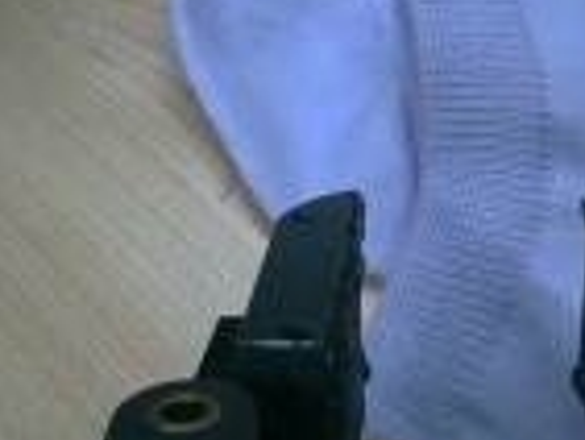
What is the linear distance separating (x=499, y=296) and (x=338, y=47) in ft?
0.17

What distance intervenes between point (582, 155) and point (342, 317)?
57 mm

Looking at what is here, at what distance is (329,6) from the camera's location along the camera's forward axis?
0.15m

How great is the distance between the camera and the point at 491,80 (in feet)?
0.41

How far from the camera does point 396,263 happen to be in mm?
126

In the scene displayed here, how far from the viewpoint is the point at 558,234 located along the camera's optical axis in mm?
123

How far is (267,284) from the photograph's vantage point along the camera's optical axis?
0.08 meters

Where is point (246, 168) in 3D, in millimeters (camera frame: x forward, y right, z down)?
(137, -6, -8)

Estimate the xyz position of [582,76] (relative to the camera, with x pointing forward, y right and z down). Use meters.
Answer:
(0.124, 0.041, -0.020)

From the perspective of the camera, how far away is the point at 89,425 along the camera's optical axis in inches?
5.11

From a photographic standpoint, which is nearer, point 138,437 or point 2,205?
point 138,437

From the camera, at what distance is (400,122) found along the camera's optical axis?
14.0cm

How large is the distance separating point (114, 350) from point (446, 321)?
4.8 cm

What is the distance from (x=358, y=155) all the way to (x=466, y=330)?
3.4cm

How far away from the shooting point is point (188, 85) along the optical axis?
15.3 cm

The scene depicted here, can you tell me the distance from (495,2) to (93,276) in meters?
0.07

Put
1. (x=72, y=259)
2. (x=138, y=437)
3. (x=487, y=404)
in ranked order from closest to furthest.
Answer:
(x=138, y=437) → (x=487, y=404) → (x=72, y=259)

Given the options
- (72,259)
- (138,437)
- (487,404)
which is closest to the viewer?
(138,437)

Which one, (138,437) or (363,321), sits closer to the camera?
(138,437)

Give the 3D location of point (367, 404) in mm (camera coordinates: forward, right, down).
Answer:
(120, 10, 25)

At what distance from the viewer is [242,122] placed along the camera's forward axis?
141 mm

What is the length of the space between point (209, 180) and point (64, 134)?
1.03 inches

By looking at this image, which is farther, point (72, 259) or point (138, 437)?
point (72, 259)
